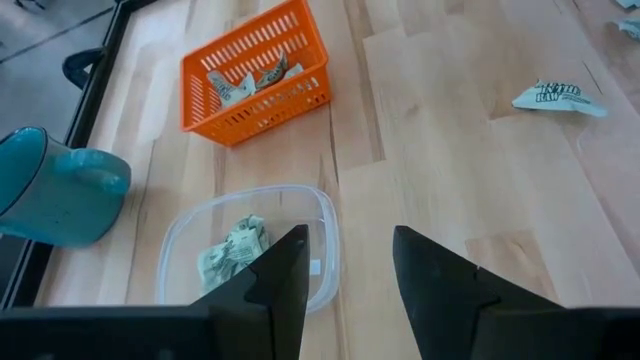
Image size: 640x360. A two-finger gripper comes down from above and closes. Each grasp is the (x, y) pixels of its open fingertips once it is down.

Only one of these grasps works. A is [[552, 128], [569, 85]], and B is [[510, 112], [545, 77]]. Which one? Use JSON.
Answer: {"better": "A", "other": "slips"}

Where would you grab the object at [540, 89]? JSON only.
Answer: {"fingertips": [[540, 134], [581, 82]]}

